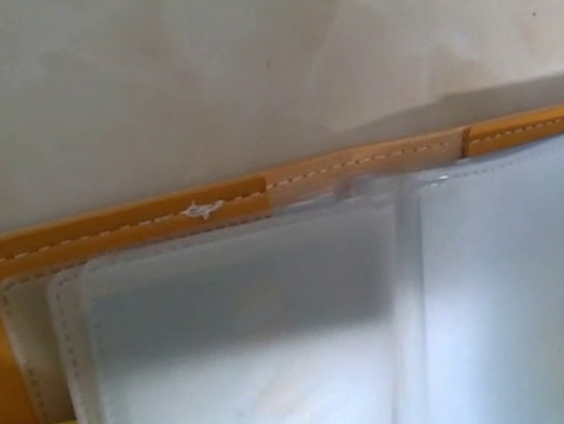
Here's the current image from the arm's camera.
Input: Tell me whether the spot at (48, 141) is closer to the camera than the spot at (563, 60).
Output: yes
Input: Which is further off, the spot at (73, 357) or the spot at (392, 398)?
Output: spot at (392, 398)
Input: Is it more than 13 cm from the camera to the spot at (218, 95)?
Output: no
